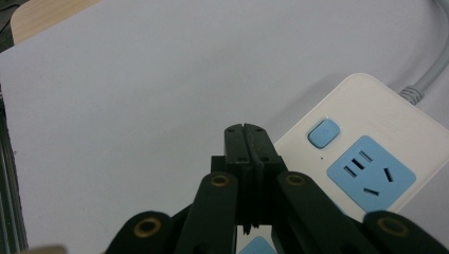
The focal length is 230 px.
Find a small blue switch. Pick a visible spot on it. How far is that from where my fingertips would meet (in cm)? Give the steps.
Where the fingertips would meet: pixel (244, 142), depth ≈ 11.4 cm
Small blue switch: pixel (324, 132), depth ≈ 13.7 cm
Forward = object depth − fingertip depth = 13.7 − 11.4 = 2.3 cm
Right of the fingertips ≈ 5.0 cm
Down from the fingertips ≈ -0.4 cm
Total distance = √(forward² + right² + down²) = √(2.3² + 5.0² + (-0.4)²) = 5.5 cm
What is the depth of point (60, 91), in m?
0.220
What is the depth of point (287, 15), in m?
0.206
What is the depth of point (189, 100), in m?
0.195
